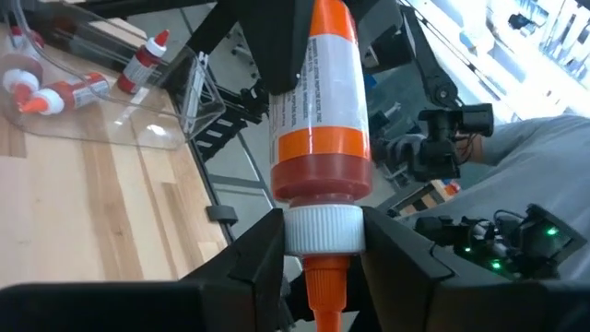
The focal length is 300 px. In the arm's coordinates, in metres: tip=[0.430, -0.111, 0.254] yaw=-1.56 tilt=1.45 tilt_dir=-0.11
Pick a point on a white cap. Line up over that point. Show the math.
White cap: pixel (321, 229)
Spot straight below the gripper: (324, 221)
Offset right in the picture ≈ -0.009 m
Offset up in the picture ≈ -0.016 m
Picture right, in the arm's axes = (cos(yaw), sin(yaw)) = (cos(-1.56), sin(-1.56)) = (0.011, -1.000)
Picture up, in the arm's axes = (-sin(yaw), cos(yaw)) = (1.000, 0.011)
Move = offset right · picture right + offset up · picture up = -0.009 · (0.011, -1.000) + (-0.016) · (1.000, 0.011) = (-0.016, 0.009) m
Target = tip + move = (0.430, -0.111) + (-0.016, 0.009) = (0.414, -0.102) m
Distance to move = √((-0.016)² + 0.009²) = 0.018 m
Lined up already (within 0.02 m)? 0.018 < 0.02, so yes
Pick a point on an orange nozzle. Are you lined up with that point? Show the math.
Orange nozzle: pixel (324, 288)
Spot straight below the gripper: (324, 221)
Offset right in the picture ≈ 0.004 m
Offset up in the picture ≈ -0.025 m
Picture right, in the arm's axes = (cos(yaw), sin(yaw)) = (cos(-1.56), sin(-1.56)) = (0.011, -1.000)
Picture up, in the arm's axes = (-sin(yaw), cos(yaw)) = (1.000, 0.011)
Move = offset right · picture right + offset up · picture up = 0.004 · (0.011, -1.000) + (-0.025) · (1.000, 0.011) = (-0.025, -0.004) m
Target = tip + move = (0.430, -0.111) + (-0.025, -0.004) = (0.405, -0.115) m
Distance to move = √((-0.025)² + (-0.004)²) = 0.025 m
Lined up (within 0.02 m)? 0.025 ≥ 0.02, so no
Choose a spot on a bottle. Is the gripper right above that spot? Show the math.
Bottle: pixel (317, 101)
Spot straight below the gripper: (324, 221)
Offset right in the picture ≈ -0.030 m
Offset up in the picture ≈ 0.012 m
Picture right, in the arm's axes = (cos(yaw), sin(yaw)) = (cos(-1.56), sin(-1.56)) = (0.011, -1.000)
Picture up, in the arm's axes = (-sin(yaw), cos(yaw)) = (1.000, 0.011)
Move = offset right · picture right + offset up · picture up = -0.030 · (0.011, -1.000) + 0.012 · (1.000, 0.011) = (0.012, 0.030) m
Target = tip + move = (0.430, -0.111) + (0.012, 0.030) = (0.442, -0.081) m
Distance to move = √(0.012² + 0.030²) = 0.032 m
Lined up (within 0.02 m)? 0.032 ≥ 0.02, so no
